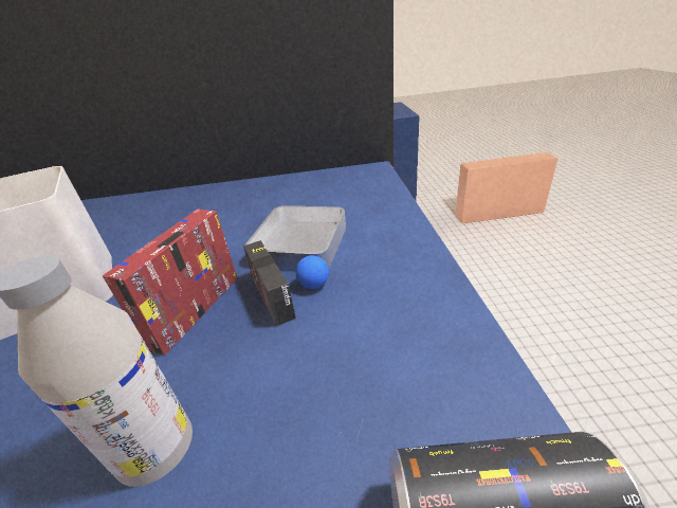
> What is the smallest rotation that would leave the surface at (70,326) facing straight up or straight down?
Around 64 deg.
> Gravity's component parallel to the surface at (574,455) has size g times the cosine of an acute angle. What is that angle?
Around 74 deg.
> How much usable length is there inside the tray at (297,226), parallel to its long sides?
Around 12.0 centimetres.
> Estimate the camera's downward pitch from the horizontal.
Around 34 deg.
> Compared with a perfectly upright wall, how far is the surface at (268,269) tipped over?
Around 90 deg.
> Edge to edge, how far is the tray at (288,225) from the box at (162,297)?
Around 2.7 centimetres.
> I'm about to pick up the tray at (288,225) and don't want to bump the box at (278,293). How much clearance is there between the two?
Around 0.7 centimetres.
